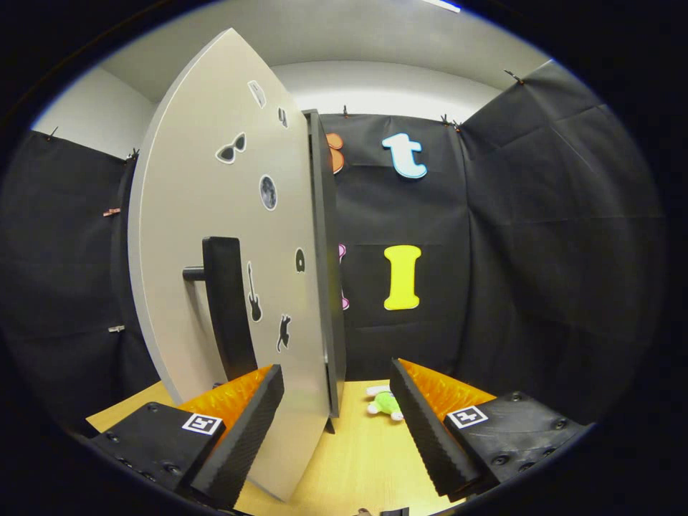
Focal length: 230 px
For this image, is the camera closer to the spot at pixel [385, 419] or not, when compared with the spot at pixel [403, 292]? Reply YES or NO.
YES
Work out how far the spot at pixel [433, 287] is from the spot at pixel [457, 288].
13.8 centimetres
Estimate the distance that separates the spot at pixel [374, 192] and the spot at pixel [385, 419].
103.1 centimetres
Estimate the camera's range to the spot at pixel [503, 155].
79.0 centimetres
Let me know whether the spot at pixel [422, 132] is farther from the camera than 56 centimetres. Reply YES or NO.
YES
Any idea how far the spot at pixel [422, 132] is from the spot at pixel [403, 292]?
99.3 centimetres
